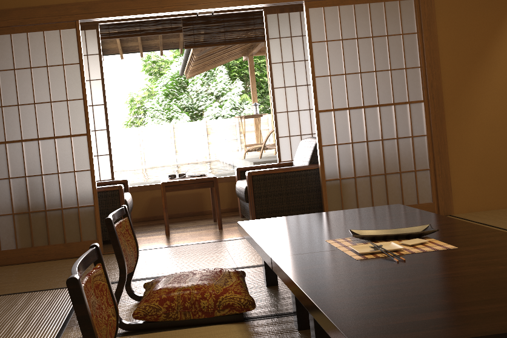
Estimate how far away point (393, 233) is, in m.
2.308
